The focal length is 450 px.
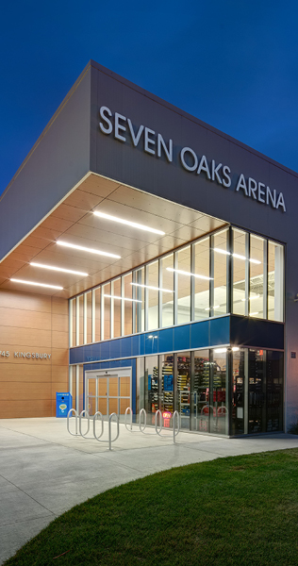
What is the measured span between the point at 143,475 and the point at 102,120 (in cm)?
774

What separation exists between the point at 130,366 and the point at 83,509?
1253cm

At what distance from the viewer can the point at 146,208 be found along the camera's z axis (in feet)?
40.3

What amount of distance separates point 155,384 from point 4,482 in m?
9.39

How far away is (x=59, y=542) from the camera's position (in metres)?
4.35

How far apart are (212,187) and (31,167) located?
19.4 feet

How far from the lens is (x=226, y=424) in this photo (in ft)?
41.7

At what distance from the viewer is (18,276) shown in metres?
19.9

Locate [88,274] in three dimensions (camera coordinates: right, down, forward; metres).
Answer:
(-2.69, -0.35, 19.83)

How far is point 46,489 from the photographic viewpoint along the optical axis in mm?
6551

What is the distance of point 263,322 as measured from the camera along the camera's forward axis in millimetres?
13969

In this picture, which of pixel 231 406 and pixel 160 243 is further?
pixel 160 243

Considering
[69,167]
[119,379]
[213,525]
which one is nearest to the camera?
[213,525]

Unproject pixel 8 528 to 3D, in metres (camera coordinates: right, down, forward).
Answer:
(-1.52, 2.65, 4.83)

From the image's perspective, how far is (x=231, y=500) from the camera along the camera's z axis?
588 centimetres

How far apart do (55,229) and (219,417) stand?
7.48 metres

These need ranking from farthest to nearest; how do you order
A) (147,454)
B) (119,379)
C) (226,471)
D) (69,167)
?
1. (119,379)
2. (69,167)
3. (147,454)
4. (226,471)

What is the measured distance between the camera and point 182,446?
1075 cm

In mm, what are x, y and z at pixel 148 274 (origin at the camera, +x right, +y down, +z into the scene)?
(-19, -356, 17812)

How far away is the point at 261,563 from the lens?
397 cm

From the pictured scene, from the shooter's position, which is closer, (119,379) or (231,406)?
(231,406)

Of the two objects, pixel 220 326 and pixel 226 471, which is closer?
pixel 226 471

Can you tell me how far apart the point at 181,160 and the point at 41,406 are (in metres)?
15.2
